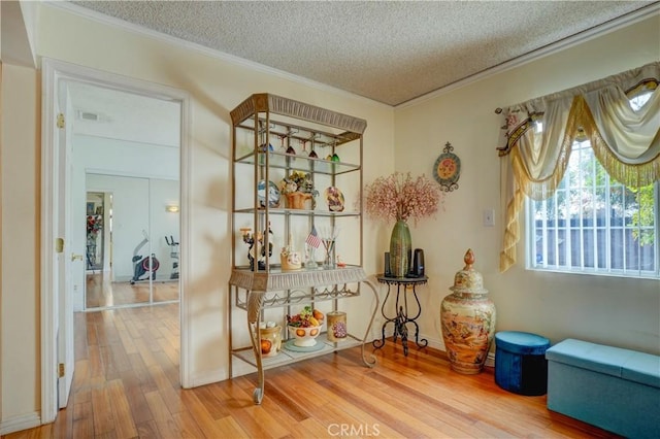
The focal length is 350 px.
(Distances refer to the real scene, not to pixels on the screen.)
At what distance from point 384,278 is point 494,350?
1.07m

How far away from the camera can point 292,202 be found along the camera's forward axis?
2.76 metres

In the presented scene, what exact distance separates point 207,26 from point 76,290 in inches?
168

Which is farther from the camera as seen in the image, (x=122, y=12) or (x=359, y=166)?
(x=359, y=166)

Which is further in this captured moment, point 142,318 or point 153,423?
point 142,318

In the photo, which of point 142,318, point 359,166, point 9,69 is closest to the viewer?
point 9,69

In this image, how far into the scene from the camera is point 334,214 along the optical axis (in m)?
3.04

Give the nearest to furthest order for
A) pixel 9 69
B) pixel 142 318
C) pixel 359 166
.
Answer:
pixel 9 69 → pixel 359 166 → pixel 142 318

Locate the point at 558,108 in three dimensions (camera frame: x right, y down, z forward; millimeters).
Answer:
(1620, -786, 2514)

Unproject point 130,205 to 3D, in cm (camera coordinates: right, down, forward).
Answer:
(-321, -22, 570)

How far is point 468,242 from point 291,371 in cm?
187

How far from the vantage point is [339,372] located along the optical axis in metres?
2.80

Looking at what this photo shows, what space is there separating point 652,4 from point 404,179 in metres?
2.15

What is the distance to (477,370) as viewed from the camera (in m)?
2.76

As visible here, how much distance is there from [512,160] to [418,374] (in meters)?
1.83

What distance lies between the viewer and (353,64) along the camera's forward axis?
9.48 ft

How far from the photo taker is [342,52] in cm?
269

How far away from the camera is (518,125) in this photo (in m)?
2.73

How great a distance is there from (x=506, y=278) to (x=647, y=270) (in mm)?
875

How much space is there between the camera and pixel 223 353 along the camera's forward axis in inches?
105

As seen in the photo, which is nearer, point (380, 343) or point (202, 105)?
point (202, 105)

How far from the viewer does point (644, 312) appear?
216 cm

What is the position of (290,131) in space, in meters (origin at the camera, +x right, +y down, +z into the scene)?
(-0.34, -0.76, 3.05)
